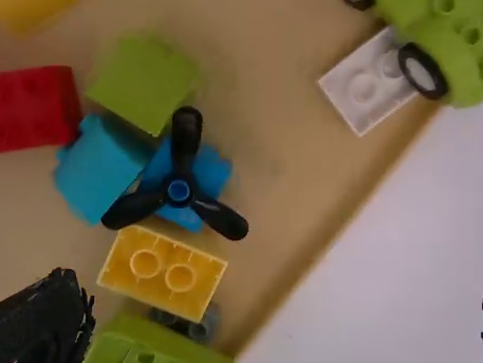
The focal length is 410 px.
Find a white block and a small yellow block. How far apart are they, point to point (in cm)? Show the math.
White block: at (366, 84), depth: about 18.6 cm
Small yellow block: at (163, 271), depth: about 17.9 cm
Gap in the image plane: about 12.2 cm
Depth gap = 18.6 - 17.9 = 0.7 cm
Total distance = sqrt(gap in the image plane^2 + depth gap^2) = sqrt(12.2^2 + 0.7^2) = 12.2 cm
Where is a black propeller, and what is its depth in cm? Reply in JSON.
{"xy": [178, 192], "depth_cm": 16.8}
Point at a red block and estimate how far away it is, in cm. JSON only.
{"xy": [6, 113], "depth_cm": 16.5}
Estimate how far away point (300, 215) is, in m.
0.204
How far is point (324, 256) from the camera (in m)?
0.210
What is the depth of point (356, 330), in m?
0.219
